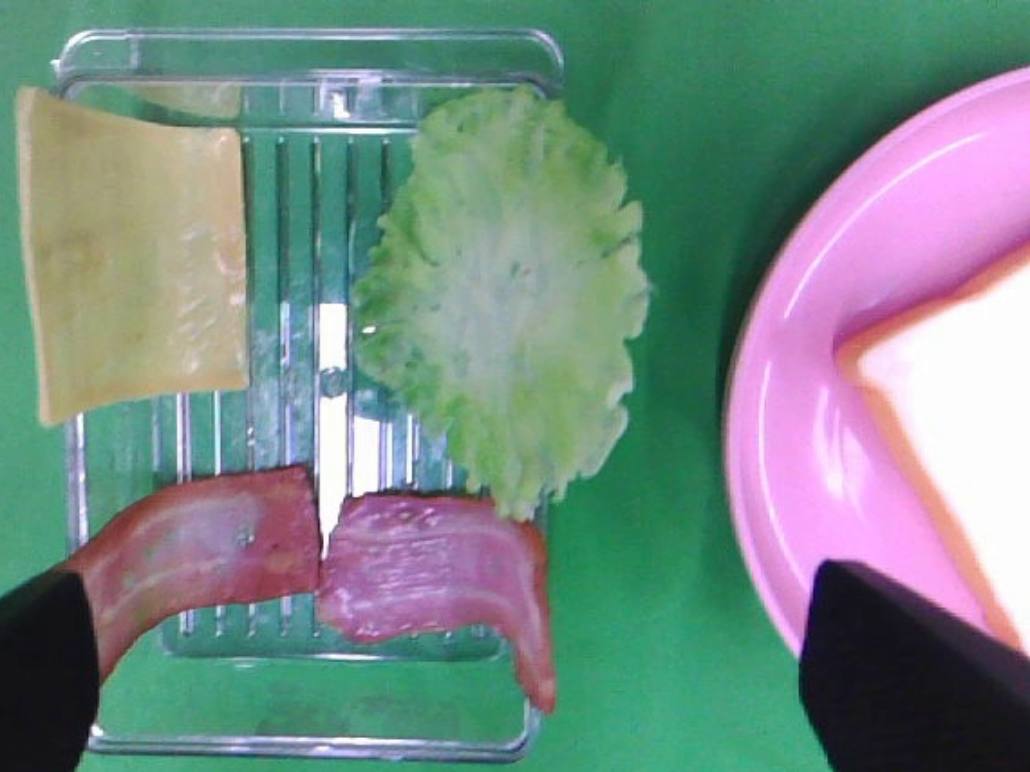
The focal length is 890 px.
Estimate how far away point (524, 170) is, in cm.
22.6
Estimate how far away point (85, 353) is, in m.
0.241
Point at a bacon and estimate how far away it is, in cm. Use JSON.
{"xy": [217, 541], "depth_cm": 29.4}
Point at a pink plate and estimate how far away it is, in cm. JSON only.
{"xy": [931, 207], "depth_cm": 27.2}
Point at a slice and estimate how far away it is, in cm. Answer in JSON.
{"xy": [132, 203], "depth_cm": 26.0}
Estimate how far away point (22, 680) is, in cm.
10.1
